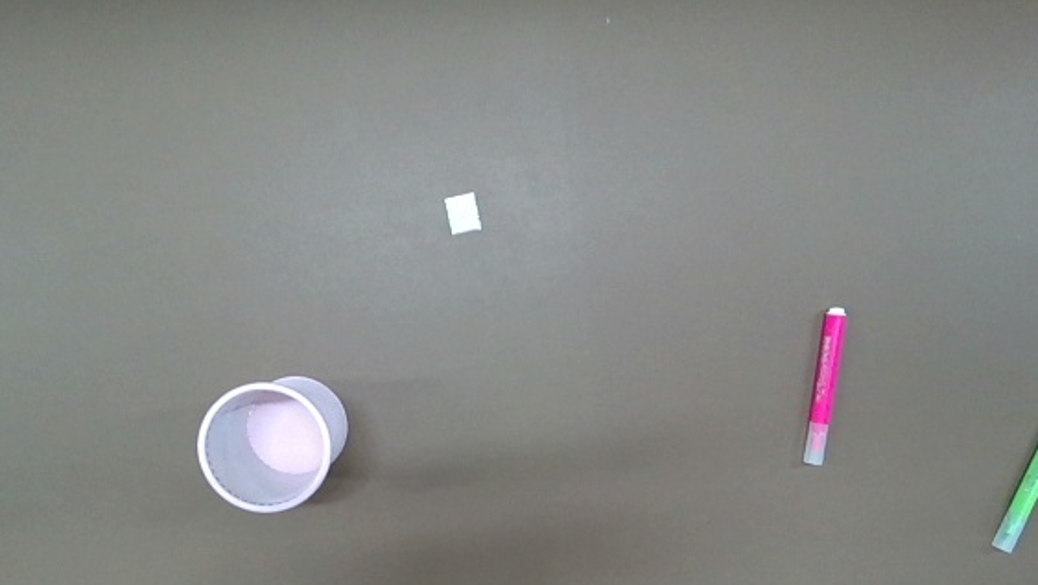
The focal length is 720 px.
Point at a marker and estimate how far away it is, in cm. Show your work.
Pixel: (834, 320)
Opposite edges: (814, 464), (836, 309)
Apparent size = √((836 - 814)² + (464 - 309)²) = 157 px
True size ≈ 13.1 cm
Distance = focal length × true size / apparent size = 720 × 13.1 / 157 = 60.1 cm
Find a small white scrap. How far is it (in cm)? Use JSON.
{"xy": [461, 205], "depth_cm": 56.9}
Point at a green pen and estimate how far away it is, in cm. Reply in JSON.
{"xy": [1011, 525], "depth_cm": 60.9}
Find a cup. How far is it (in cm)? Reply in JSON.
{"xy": [268, 436], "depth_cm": 56.7}
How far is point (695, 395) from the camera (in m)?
0.59
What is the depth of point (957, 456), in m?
0.61
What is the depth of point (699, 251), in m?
0.58
